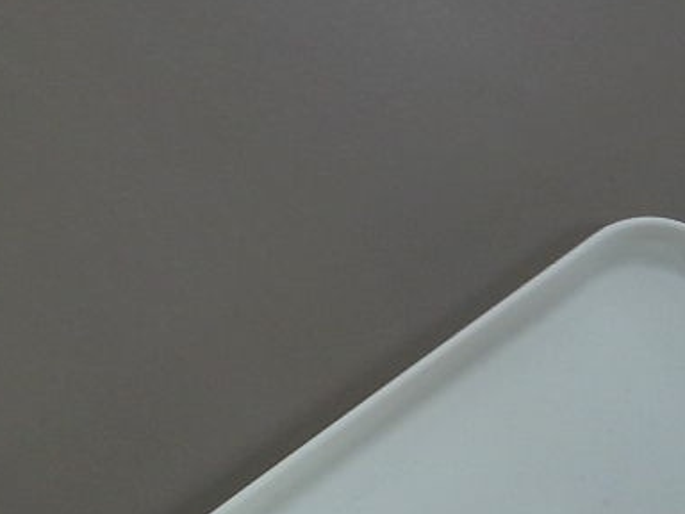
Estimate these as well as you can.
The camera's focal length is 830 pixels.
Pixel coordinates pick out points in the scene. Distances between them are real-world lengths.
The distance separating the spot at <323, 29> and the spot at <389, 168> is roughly 6 cm.
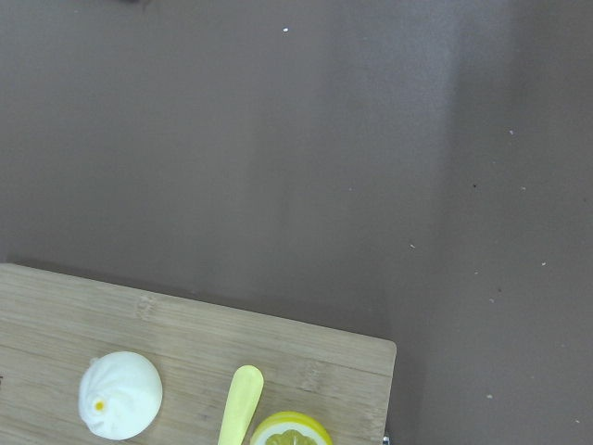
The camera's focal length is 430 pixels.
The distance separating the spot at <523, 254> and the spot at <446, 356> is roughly 9 cm.
